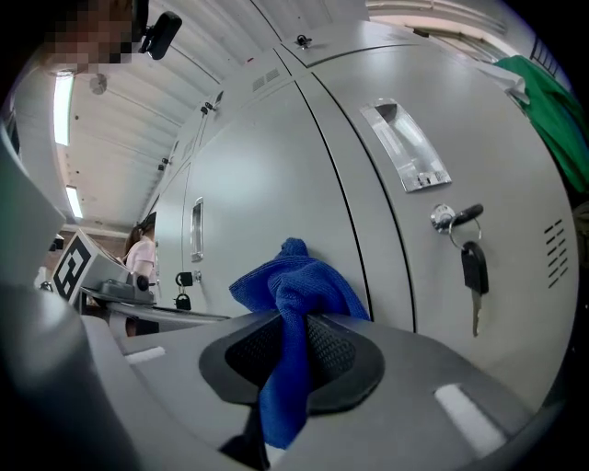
[request] Camera-to-cloth at x=295, y=284 range (cm)?
[reply] 10.0
[request] In this picture, how far from the camera is pixel x=242, y=218 (cm)?
[reply] 15.4
